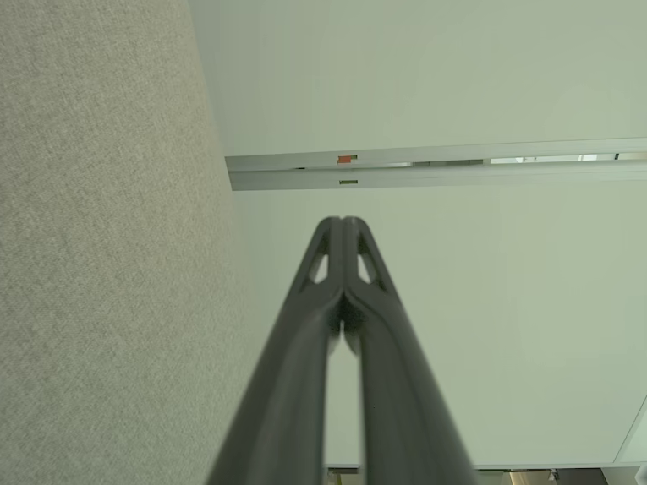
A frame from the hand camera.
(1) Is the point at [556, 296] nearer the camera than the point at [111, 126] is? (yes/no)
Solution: no
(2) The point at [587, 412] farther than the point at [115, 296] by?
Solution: 34.4 inches
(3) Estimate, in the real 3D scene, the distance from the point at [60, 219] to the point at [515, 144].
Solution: 28.1 inches
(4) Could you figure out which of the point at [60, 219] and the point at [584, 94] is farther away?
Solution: the point at [584, 94]
